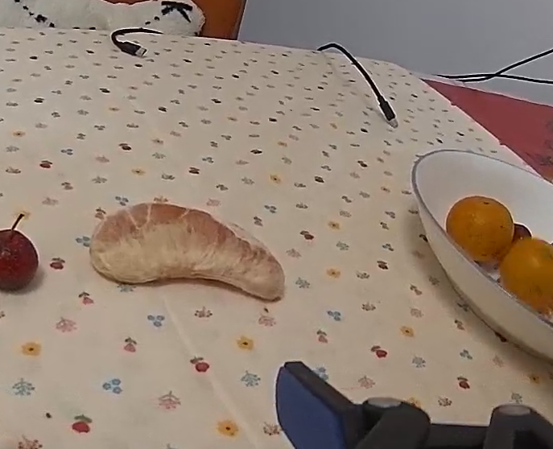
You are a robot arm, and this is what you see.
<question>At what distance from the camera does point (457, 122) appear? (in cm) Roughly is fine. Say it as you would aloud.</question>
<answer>sixty-one centimetres</answer>
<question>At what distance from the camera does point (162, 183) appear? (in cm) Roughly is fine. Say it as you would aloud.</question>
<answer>thirty-three centimetres</answer>
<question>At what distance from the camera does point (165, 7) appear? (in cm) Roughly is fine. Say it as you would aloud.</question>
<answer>eighty-five centimetres</answer>
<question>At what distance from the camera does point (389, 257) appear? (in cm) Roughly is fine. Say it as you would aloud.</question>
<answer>thirty-five centimetres</answer>
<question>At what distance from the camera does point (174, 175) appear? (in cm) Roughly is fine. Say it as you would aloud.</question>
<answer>thirty-five centimetres</answer>
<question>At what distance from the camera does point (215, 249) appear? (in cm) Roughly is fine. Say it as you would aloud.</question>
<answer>twenty-seven centimetres</answer>
